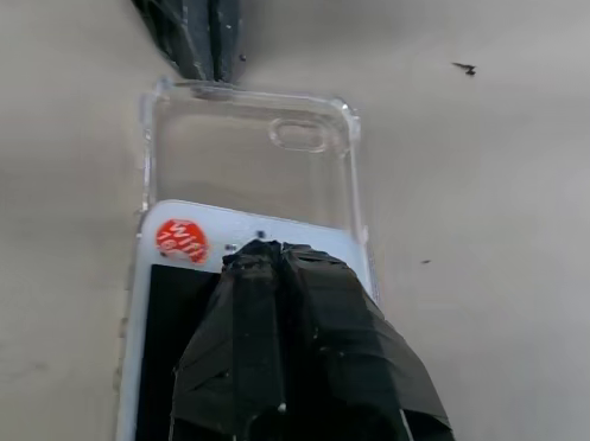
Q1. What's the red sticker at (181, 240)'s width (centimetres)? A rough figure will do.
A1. 1cm

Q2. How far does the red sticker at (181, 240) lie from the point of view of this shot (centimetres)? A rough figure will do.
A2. 10cm

